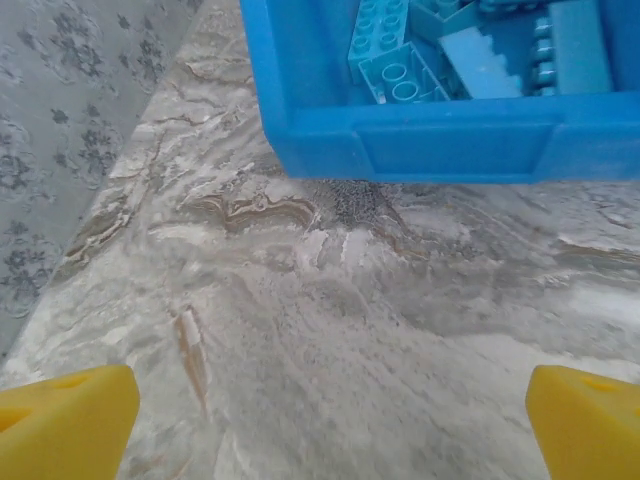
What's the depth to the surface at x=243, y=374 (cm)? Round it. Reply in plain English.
From where the picture was taken, the surface at x=243, y=374 is about 18cm away.
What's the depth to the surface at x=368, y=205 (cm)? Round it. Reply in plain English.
From where the picture was taken, the surface at x=368, y=205 is about 20cm away.
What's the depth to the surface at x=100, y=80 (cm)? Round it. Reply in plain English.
From where the picture was taken, the surface at x=100, y=80 is about 34cm away.
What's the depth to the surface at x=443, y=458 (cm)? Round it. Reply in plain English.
From where the picture was taken, the surface at x=443, y=458 is about 14cm away.
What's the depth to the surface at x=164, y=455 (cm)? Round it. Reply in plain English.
From where the picture was taken, the surface at x=164, y=455 is about 17cm away.
